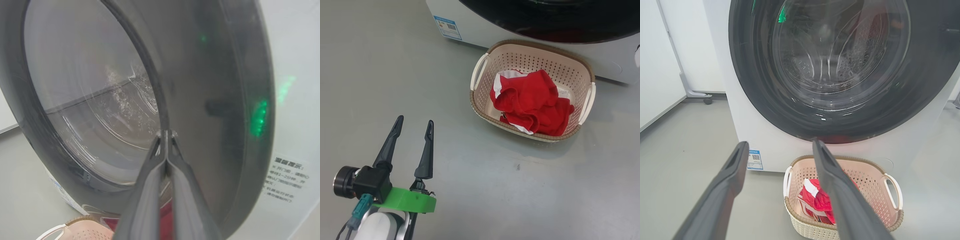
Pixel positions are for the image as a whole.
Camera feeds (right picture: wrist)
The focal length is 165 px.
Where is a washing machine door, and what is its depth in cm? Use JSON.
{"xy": [751, 73], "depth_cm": 37.6}
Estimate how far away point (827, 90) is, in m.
0.434
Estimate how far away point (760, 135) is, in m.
0.507
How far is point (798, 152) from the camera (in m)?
0.519
